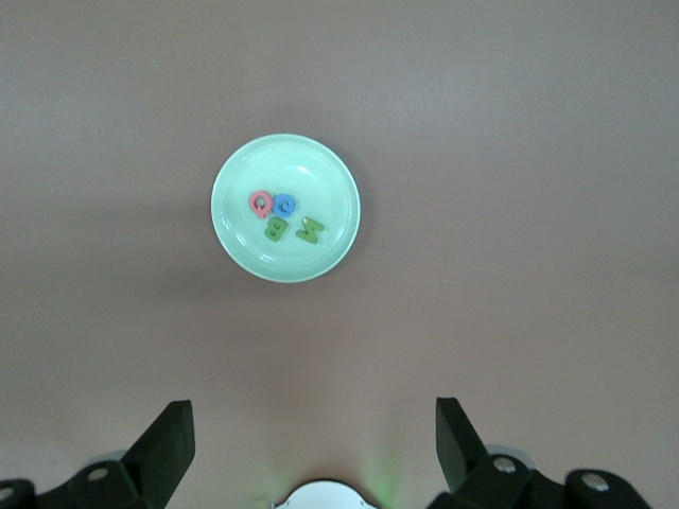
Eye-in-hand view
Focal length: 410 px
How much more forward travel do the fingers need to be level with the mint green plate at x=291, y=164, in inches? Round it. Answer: 16 in.
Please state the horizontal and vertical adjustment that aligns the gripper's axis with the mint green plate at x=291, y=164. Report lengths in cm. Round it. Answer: Left 5 cm and up 14 cm.
